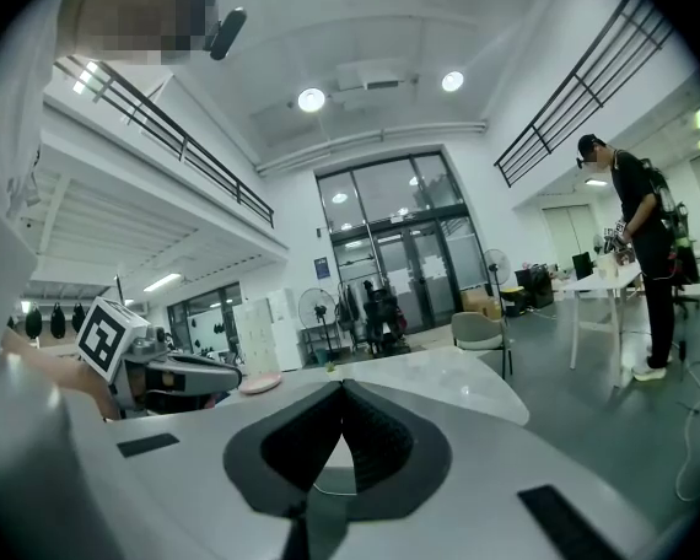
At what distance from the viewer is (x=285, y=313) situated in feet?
12.13

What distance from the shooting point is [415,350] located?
301.0cm

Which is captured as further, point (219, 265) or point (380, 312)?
point (219, 265)

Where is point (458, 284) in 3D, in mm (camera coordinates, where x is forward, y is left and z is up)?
(4138, -2609, -84)

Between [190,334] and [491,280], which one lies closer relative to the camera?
[491,280]

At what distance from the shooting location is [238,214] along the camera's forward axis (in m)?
2.40

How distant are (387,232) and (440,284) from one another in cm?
176.1

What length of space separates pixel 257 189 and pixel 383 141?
3.52 m

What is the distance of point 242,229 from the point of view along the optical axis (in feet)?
8.42

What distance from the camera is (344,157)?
441.1 centimetres

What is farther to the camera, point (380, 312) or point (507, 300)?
point (507, 300)

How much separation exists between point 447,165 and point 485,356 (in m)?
5.30

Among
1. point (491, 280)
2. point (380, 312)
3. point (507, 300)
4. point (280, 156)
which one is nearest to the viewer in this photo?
point (380, 312)

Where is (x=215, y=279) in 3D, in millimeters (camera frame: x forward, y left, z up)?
(4155, 3470, 47)

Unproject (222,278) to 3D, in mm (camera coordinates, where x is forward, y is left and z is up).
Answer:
(4153, 3225, 75)

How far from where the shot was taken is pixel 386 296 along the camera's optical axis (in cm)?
278.4

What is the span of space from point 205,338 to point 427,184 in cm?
746.2

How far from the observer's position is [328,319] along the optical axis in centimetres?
391.3

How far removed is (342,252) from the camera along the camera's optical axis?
14.573 feet

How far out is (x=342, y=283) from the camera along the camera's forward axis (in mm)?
4108

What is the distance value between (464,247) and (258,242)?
15.202ft

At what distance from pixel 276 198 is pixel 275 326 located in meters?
3.21

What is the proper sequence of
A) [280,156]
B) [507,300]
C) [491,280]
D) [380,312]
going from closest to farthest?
1. [380,312]
2. [507,300]
3. [491,280]
4. [280,156]
